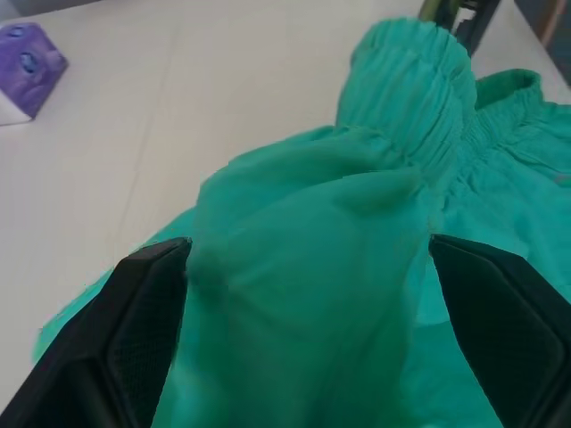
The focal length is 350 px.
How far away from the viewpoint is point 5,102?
414 millimetres

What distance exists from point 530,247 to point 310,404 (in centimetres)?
16.2

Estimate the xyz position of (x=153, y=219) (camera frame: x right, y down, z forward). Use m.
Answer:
(-0.111, 0.004, 0.294)

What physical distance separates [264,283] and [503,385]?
0.183ft

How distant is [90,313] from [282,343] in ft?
0.136

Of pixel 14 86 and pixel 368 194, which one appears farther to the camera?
pixel 14 86

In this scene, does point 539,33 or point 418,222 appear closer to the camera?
point 418,222

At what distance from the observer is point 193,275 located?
0.294 ft

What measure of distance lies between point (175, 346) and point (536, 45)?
37.1 centimetres

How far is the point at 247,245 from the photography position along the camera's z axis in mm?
89

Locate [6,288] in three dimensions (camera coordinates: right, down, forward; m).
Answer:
(-0.234, 0.062, 0.288)

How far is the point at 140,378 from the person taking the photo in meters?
0.068

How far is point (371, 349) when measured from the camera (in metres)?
0.095

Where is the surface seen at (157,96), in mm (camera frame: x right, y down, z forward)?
(-145, -133, 391)

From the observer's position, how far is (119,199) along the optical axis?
31.7cm

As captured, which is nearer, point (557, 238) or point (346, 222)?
point (346, 222)

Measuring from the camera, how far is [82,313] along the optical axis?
0.210ft

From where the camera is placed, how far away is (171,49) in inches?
17.43

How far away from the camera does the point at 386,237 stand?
98mm

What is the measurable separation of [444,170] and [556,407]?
0.243ft

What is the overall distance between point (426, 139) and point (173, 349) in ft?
0.311

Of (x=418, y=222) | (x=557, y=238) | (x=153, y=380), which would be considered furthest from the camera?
(x=557, y=238)

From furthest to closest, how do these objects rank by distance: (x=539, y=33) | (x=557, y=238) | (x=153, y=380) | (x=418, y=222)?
(x=539, y=33) → (x=557, y=238) → (x=418, y=222) → (x=153, y=380)
